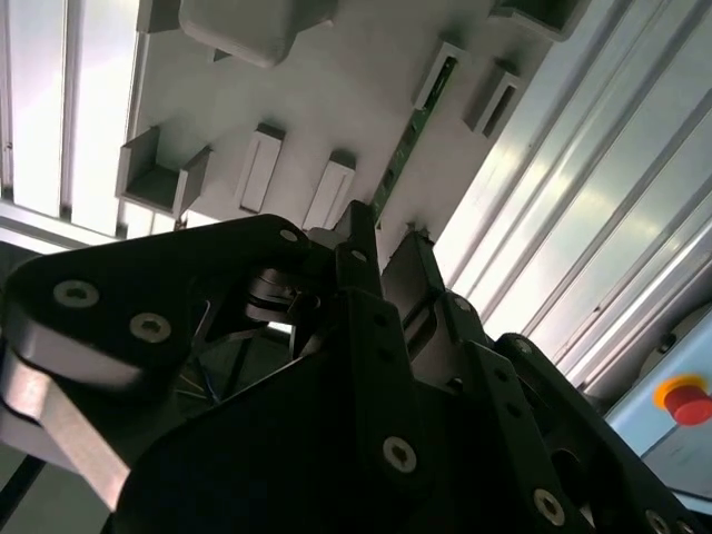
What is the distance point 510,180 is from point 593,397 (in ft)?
0.752

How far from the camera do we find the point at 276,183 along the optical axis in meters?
0.285

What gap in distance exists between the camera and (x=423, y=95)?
9.24 inches

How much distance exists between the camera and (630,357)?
0.364 metres

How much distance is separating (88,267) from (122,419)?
2.7cm

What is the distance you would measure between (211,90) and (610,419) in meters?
0.381

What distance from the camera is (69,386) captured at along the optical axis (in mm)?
65

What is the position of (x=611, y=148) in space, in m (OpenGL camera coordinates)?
(0.162, 0.073, -0.275)

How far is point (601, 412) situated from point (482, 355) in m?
0.371

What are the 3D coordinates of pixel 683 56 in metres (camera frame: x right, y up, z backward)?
(0.186, 0.118, -0.246)

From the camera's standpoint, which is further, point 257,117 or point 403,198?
point 403,198

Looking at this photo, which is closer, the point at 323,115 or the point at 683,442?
the point at 323,115

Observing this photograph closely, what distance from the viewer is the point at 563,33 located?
0.661 feet

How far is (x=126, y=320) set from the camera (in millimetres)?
68

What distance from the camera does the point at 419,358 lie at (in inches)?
4.69

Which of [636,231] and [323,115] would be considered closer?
[323,115]

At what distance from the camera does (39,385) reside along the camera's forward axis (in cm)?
6.6

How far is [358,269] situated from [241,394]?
4.8 centimetres

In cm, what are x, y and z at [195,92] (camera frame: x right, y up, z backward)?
(-9.4, 10.1, -25.9)

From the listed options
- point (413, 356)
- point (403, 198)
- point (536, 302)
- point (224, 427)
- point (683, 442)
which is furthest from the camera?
point (683, 442)

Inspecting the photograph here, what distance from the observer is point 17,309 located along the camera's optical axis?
0.205ft

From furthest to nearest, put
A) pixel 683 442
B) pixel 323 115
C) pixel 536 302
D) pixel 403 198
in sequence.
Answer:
pixel 683 442
pixel 536 302
pixel 403 198
pixel 323 115

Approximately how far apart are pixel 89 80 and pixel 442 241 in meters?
0.248
